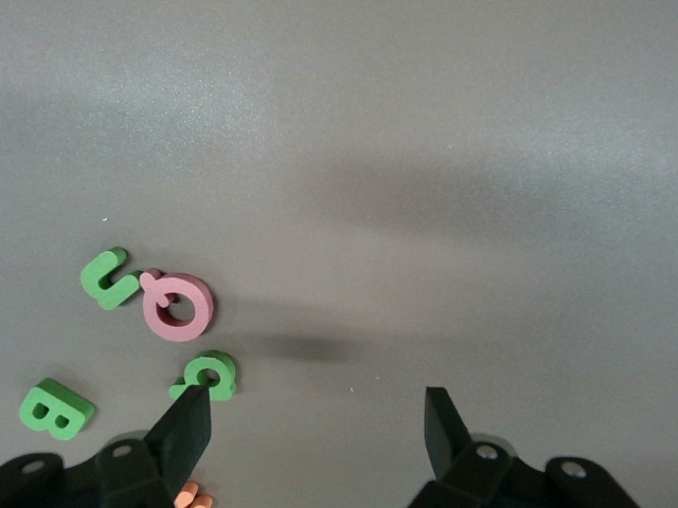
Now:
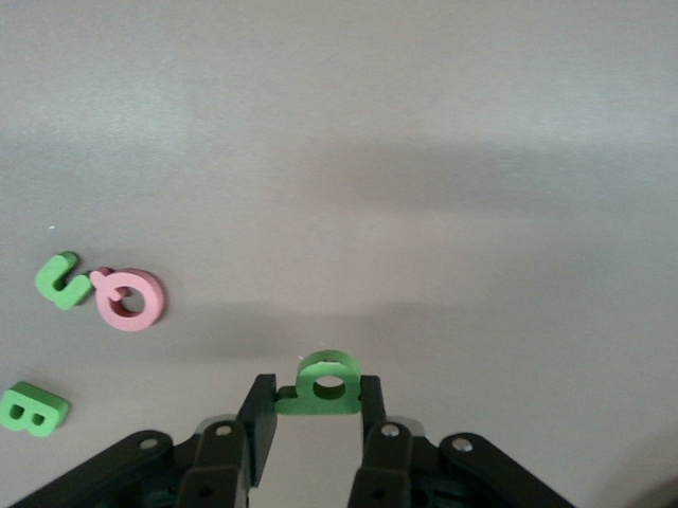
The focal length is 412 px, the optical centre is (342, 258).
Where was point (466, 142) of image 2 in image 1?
[569, 179]
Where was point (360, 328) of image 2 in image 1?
[421, 366]
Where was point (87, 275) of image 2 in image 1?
[136, 276]
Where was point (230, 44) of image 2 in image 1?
[327, 44]
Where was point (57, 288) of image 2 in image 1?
[103, 286]
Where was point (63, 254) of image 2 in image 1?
[113, 250]
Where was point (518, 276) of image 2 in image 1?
[601, 330]
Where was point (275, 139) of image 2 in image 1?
[361, 152]
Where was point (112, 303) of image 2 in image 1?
[159, 309]
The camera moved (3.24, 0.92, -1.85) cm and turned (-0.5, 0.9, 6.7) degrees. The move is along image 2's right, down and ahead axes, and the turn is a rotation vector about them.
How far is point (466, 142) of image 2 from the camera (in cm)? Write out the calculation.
Match in image 1: (569, 179)
Lens distortion: small
Corrected for the turn = (569, 179) rotated by (0.5, -0.9, -6.7) degrees = (550, 151)
Disparity in x = 550 - 466 = 84 px
Pixels from centre = 550 - 342 = 208 px
Depth = (focal length * move right - pixels from centre * move ahead) / disparity = (412 * 3.24 - 208 * (-1.85)) / 84 = (1334.88 - (-384.8)) / 84 = 1719.68 / 84 = 20.5 cm
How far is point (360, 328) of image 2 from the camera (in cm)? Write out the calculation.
Match in image 1: (421, 366)
Lens distortion: small
Corrected for the turn = (421, 366) rotated by (0.5, -0.9, -6.7) degrees = (426, 352)
Disparity in x = 426 - 360 = 66 px
Pixels from centre = 426 - 342 = 84 px
Depth = (focal length * move right - pixels from centre * move ahead) / disparity = (412 * 3.24 - 84 * (-1.85)) / 66 = (1334.88 - (-155.4)) / 66 = 1490.28 / 66 = 22.6 cm
